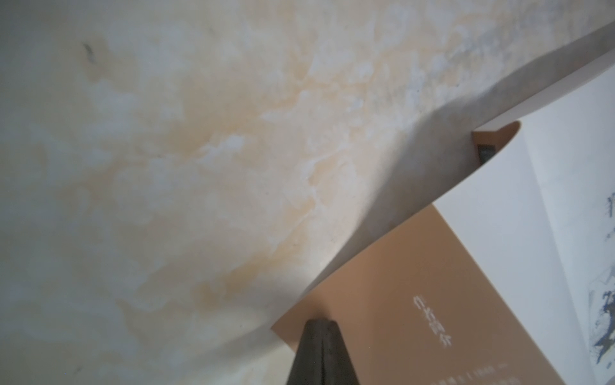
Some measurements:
Pushed sideways the short way to the frame's border, which border does the brown cover at (411, 298) hit, right or left? Return JSON. Answer: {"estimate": "right"}
For the book at (532, 213) to come early in a sideways sweep across the picture, which side should the sweep start on, left or right? Return JSON. Answer: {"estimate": "right"}
If a hook dragged the book at (532, 213) horizontally until it lined up with the picture's centre, would it move right or left? Return JSON. Answer: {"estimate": "left"}
